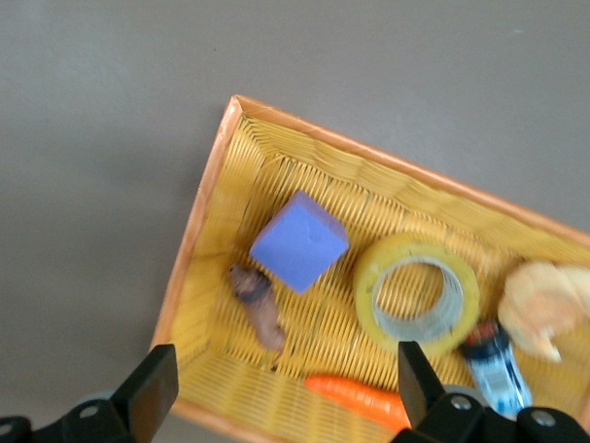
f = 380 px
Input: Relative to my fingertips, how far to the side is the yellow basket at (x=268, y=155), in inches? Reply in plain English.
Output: Should be 1.2 inches left.
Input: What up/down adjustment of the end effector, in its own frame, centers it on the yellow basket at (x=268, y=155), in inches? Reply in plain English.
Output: The gripper should go 3.5 inches up.
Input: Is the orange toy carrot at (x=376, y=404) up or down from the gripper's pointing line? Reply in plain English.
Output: Shift down.
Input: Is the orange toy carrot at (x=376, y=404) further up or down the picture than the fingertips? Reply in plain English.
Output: The orange toy carrot at (x=376, y=404) is further down in the picture.
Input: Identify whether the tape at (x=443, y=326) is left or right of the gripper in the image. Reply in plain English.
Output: Should be right.
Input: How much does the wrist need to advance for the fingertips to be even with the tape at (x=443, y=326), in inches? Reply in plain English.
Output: Looks like 7.2 inches.
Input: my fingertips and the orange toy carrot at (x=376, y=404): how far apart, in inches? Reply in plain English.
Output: It measures 10.5 inches.
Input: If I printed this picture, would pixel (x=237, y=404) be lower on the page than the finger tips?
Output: Yes.
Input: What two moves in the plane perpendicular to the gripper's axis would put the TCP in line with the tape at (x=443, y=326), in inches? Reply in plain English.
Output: It's 5.4 inches right and 2.8 inches down.
